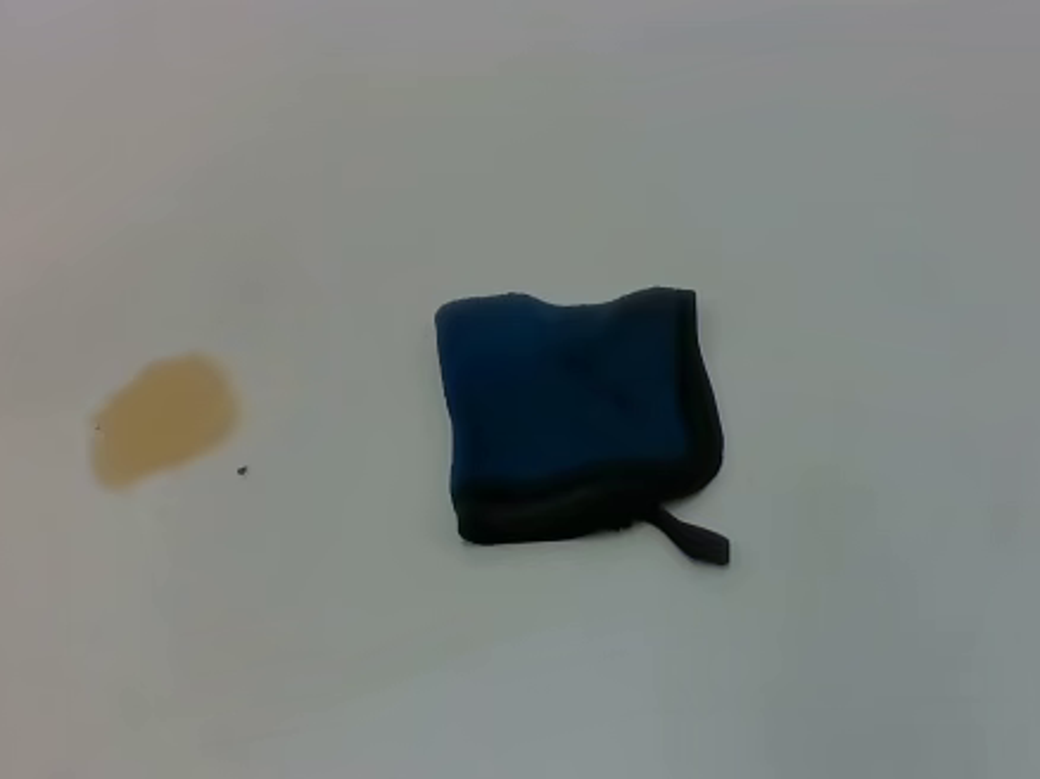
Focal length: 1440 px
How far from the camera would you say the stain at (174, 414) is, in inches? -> 23.8 in
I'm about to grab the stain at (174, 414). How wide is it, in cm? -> 5.9 cm
